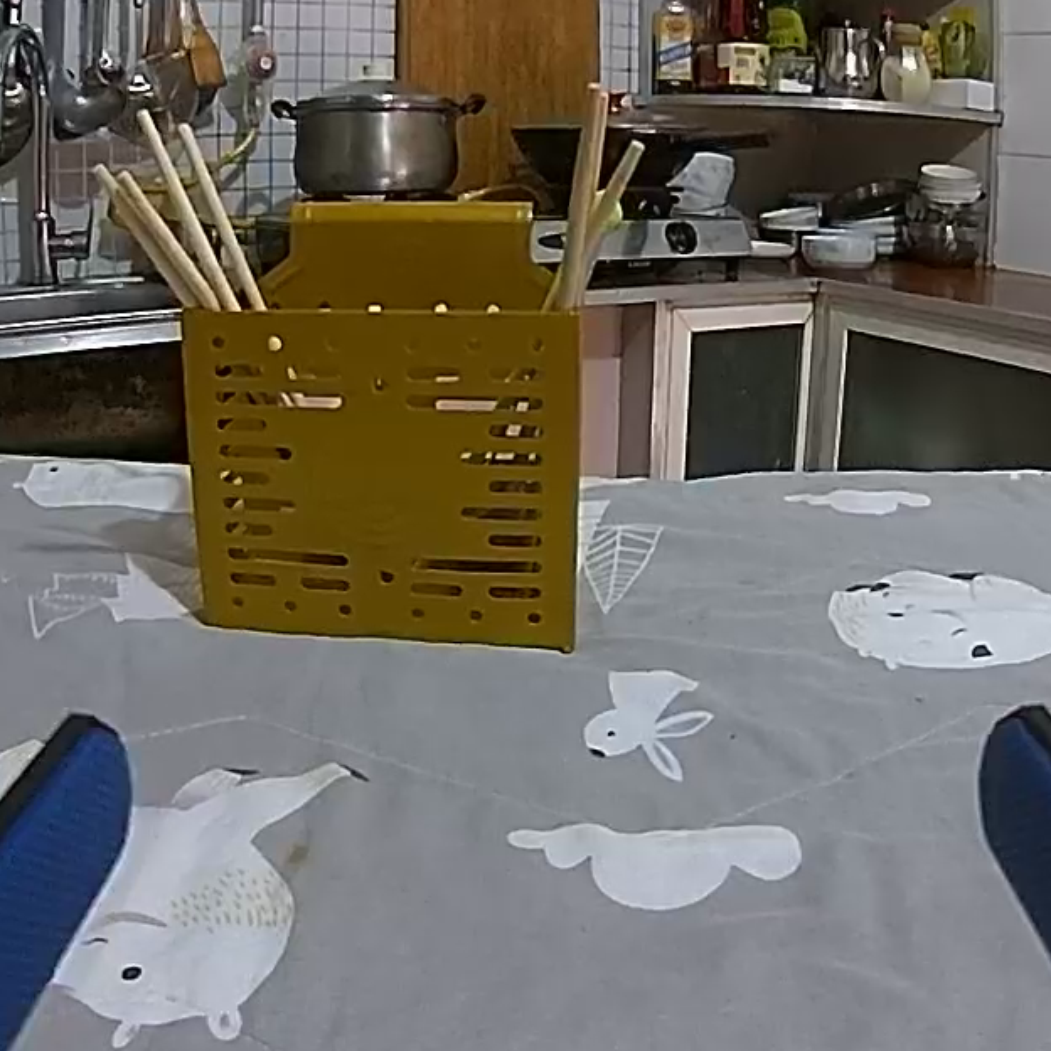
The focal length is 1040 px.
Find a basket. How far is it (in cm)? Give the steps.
Location: (391, 426)
Endpoints: (187, 426), (578, 426)
Apparent size = 578 - 187 = 391 px
Actual size ≈ 15.1 cm
Depth = focal length · actual size / apparent size = 1040 · 15.1 / 391 = 40.2 cm
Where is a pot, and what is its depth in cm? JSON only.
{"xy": [362, 138], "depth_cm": 142.6}
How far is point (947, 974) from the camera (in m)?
0.213
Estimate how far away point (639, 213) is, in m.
1.623
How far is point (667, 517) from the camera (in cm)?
52.0
